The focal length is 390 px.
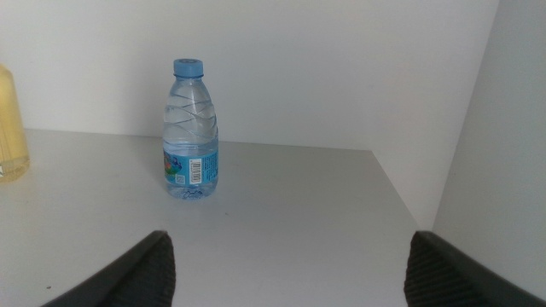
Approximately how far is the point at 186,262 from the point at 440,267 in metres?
0.322

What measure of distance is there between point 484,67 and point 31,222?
25.69 inches

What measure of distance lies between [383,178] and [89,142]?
46.4cm

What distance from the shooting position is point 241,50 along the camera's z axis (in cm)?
60.6

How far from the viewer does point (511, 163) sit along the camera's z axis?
53.5 cm

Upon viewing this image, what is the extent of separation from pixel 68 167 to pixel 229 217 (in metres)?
0.246

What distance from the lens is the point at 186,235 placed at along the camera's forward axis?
0.420m

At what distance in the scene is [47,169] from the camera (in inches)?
20.59

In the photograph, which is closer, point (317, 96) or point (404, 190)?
point (317, 96)

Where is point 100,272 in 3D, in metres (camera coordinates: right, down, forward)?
(-0.040, 0.028, 0.089)

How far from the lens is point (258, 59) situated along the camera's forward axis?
0.613 metres

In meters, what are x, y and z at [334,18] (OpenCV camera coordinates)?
(0.093, -0.203, 0.583)

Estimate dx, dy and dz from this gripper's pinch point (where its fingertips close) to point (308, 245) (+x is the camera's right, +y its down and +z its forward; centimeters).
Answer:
(3.2, 7.0, 30.8)

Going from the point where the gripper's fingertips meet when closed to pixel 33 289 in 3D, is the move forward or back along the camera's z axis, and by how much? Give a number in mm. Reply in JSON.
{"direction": "forward", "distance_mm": 214}

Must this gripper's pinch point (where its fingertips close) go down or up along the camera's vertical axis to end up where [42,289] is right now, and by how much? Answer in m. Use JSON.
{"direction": "down", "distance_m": 0.086}

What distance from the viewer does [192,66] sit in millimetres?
444

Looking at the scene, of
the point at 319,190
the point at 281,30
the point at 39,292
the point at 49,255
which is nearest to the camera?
the point at 39,292

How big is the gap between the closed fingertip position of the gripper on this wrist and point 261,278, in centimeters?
26.9

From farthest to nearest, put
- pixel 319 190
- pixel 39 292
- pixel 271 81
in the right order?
pixel 271 81, pixel 319 190, pixel 39 292

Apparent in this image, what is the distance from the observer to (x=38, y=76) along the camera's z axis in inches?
24.50

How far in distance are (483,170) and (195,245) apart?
0.454 meters

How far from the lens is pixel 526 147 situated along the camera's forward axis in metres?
0.507

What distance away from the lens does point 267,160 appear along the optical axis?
0.616 m

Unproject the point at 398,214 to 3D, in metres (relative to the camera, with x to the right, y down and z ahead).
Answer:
(0.163, 0.080, 0.501)

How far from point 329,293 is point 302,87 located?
1.192 feet

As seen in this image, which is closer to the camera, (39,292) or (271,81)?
(39,292)

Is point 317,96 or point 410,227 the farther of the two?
point 317,96
